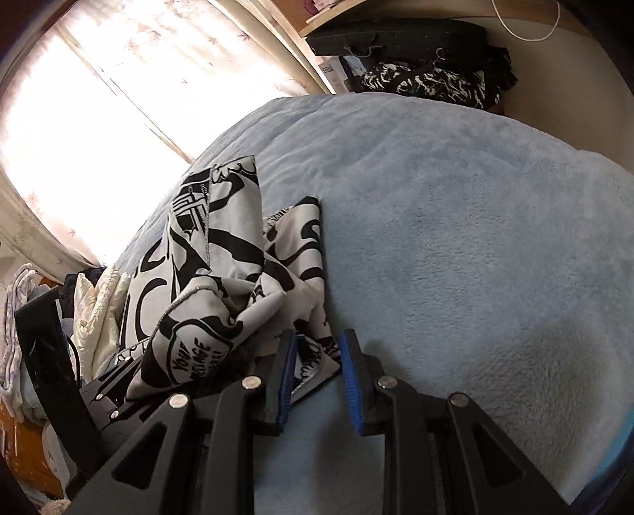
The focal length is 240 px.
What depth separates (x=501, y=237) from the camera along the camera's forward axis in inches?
5.03

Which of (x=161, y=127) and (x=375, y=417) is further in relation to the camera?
(x=161, y=127)

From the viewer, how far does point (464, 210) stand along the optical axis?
15.6cm

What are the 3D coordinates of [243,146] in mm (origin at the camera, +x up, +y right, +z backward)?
(381, -227, -639)

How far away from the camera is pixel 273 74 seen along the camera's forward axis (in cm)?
88.3

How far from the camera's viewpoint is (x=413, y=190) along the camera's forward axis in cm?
19.6

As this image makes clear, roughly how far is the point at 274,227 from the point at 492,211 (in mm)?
206

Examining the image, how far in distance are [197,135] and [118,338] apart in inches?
43.26

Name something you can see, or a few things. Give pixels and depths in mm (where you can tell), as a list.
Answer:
- garment (222,258): 133 mm
- bright curtained window (99,118)
- blanket (455,237): 149 mm

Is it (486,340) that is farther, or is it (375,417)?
(486,340)

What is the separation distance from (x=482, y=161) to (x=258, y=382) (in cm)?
24.0

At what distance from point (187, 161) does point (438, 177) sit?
1.37m

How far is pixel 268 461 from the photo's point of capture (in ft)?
0.42

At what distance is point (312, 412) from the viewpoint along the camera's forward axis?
0.446 ft

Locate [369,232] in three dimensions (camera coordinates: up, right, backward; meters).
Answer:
(0.033, 0.042, -0.198)

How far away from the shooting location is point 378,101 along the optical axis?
347mm

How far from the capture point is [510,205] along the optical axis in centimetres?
13.3

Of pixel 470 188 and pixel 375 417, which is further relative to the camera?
pixel 470 188
